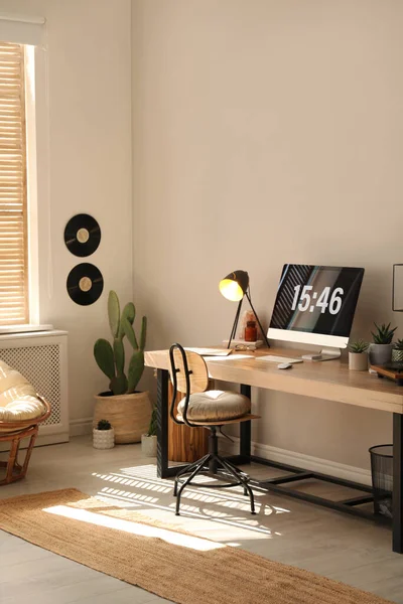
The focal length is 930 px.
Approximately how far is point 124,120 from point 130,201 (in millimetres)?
577

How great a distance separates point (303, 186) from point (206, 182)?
0.91m

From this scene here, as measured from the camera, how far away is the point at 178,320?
6.31m

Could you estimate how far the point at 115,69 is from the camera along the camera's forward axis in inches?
257

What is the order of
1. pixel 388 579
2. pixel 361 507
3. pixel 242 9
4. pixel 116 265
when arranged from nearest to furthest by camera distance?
pixel 388 579, pixel 361 507, pixel 242 9, pixel 116 265

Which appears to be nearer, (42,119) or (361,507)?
(361,507)

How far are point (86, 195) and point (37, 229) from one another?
0.45 meters

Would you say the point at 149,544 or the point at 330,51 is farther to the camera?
the point at 330,51

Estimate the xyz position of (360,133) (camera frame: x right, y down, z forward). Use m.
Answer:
(0.83, -0.88, 4.88)

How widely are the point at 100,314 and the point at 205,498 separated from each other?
2.08 m

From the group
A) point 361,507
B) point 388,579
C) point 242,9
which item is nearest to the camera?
point 388,579

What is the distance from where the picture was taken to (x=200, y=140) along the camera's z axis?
19.7ft

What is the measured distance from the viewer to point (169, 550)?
4.00 meters

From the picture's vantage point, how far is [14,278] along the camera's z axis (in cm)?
627

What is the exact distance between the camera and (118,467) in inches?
218

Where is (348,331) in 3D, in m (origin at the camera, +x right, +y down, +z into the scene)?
(0.75, 0.15, 4.79)

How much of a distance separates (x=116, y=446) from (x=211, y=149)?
2031 mm

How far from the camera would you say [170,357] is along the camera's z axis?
4605 mm

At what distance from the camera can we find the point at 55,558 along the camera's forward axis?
395 centimetres

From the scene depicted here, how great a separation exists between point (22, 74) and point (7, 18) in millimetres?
372

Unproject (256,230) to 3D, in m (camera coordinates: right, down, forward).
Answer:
(0.33, -0.43, 5.59)

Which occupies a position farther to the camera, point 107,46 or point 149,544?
point 107,46

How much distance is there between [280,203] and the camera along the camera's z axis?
17.8ft
